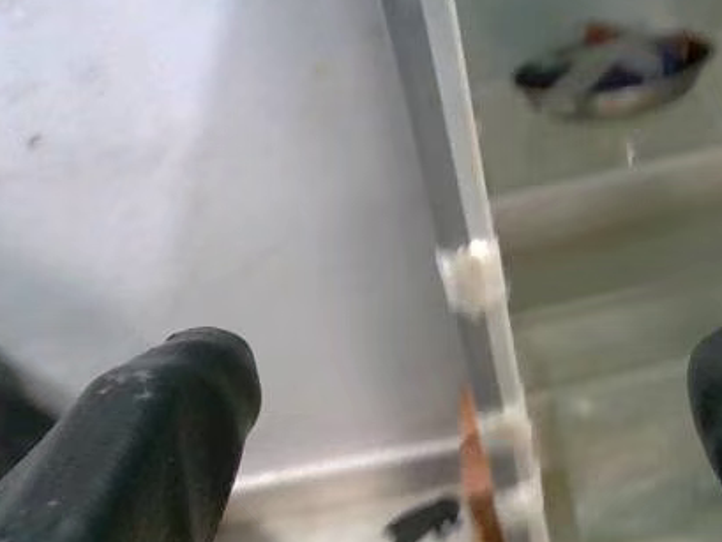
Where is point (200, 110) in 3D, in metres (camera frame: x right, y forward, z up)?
(-0.172, 0.819, 0.174)

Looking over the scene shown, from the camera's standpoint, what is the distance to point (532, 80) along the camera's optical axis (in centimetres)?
57.9

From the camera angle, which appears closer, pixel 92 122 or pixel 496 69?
pixel 496 69

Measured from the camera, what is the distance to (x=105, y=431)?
2.73 inches

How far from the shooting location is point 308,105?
0.815m

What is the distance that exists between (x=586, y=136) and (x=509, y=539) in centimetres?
32.0

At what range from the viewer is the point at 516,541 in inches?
21.27

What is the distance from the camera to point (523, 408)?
479 millimetres

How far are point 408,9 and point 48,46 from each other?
571 millimetres

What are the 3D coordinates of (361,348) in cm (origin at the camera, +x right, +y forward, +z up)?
(0.1, 96.7, -10.4)

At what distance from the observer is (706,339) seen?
0.097 metres

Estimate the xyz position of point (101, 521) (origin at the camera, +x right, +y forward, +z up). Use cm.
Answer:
(-2.2, 6.2, -2.1)

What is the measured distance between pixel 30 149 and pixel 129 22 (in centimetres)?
19.0

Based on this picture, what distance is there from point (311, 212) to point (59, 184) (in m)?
0.285

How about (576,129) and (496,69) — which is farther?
(496,69)

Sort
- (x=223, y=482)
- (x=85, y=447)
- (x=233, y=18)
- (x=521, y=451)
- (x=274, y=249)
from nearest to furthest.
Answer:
(x=85, y=447), (x=223, y=482), (x=521, y=451), (x=233, y=18), (x=274, y=249)

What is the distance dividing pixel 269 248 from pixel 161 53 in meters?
0.245

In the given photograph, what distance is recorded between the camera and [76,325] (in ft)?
3.142

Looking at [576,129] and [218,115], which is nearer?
[576,129]

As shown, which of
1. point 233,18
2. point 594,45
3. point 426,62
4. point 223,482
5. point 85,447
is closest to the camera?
point 85,447

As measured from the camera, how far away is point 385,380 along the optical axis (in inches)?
39.08

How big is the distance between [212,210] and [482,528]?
0.498 meters

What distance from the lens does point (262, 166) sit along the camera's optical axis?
85.1 cm
